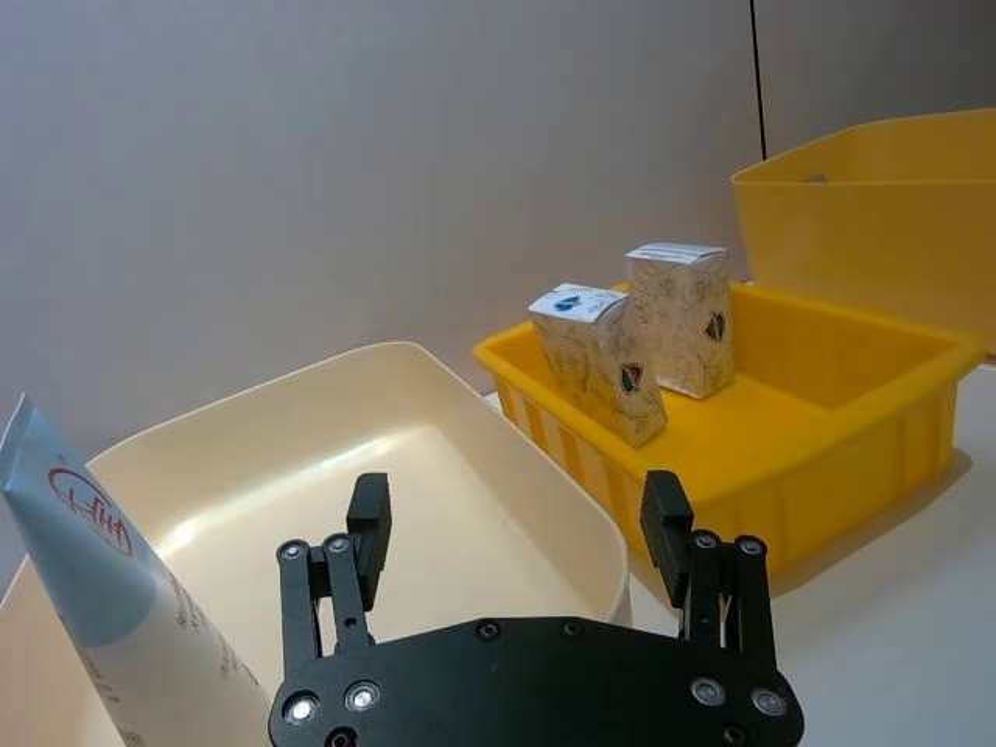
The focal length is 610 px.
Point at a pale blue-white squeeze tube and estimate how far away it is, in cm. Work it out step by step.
Location: (175, 685)
Endpoints: (67, 632), (159, 559)
Span in pixels = √((159 − 67)² + (632 − 559)²) = 117 px
True span ≈ 4.0 cm
Distance = focal length × true span ÷ span in pixels = 610 × 4.0 ÷ 117 = 20.9 cm
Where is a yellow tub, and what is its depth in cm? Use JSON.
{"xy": [831, 424], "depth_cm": 25.2}
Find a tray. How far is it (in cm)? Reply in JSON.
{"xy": [495, 536], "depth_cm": 35.4}
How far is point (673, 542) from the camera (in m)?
0.161
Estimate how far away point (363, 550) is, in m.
0.161
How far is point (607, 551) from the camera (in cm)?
23.7
